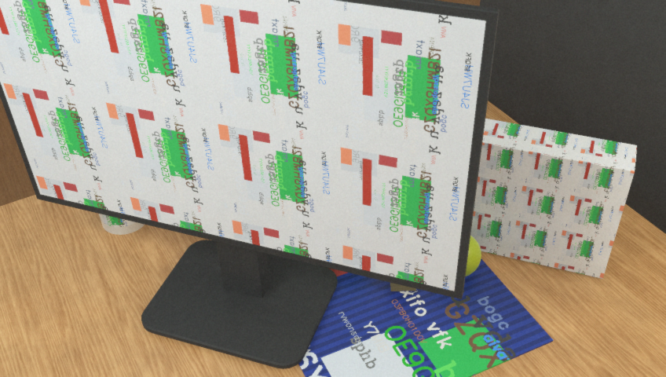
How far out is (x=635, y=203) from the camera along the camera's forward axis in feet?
4.07

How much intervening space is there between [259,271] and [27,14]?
398 mm

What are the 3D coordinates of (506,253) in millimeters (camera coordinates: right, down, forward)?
(237, 89, 1033)

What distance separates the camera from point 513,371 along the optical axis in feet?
2.94

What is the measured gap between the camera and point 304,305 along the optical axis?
3.168 ft

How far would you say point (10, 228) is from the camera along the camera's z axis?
110.9cm

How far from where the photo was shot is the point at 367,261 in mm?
853

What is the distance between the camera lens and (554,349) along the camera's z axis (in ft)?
3.01

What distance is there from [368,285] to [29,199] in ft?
1.80

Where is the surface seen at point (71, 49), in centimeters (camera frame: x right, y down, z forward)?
(-27.9, -14.7, 80.3)

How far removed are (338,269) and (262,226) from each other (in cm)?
10.1

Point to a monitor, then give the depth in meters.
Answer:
(259, 145), 0.798 meters

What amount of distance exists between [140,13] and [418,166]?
312 mm

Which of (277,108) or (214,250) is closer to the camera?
(277,108)

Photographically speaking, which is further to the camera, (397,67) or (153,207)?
(153,207)

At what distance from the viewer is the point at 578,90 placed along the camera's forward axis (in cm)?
127.0

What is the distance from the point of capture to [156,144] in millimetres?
850

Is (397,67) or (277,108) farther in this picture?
(277,108)
